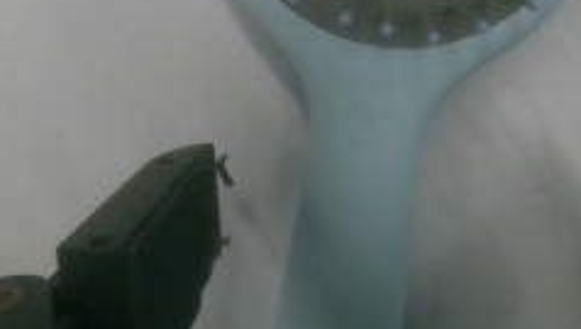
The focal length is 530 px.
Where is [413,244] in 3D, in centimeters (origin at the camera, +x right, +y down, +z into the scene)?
(2.8, 1.8, 11.7)

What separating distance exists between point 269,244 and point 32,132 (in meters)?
0.06

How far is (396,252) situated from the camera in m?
0.08

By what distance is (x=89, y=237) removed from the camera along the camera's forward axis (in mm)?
67

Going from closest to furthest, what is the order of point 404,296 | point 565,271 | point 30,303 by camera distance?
1. point 30,303
2. point 404,296
3. point 565,271

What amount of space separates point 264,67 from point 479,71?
4.7 centimetres

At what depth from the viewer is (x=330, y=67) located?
0.09 metres

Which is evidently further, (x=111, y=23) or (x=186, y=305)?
(x=111, y=23)

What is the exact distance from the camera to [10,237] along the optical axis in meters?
0.13

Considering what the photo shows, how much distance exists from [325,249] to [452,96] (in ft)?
0.16

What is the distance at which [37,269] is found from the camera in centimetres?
12.9

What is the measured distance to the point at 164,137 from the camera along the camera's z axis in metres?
0.12

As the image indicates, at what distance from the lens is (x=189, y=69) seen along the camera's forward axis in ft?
0.39

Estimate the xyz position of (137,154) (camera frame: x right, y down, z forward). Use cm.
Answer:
(-3.3, -0.2, 12.2)

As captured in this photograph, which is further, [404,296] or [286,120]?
[286,120]

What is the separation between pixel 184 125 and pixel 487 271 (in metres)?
0.07

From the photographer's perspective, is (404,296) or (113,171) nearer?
(404,296)

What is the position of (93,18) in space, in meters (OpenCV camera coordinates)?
(-0.042, -0.032, 0.119)

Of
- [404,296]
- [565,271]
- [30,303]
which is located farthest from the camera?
[565,271]

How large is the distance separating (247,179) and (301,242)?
0.125 ft

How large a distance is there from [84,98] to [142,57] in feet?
0.05

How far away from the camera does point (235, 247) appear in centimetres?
12.2

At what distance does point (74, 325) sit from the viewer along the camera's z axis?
0.218 feet
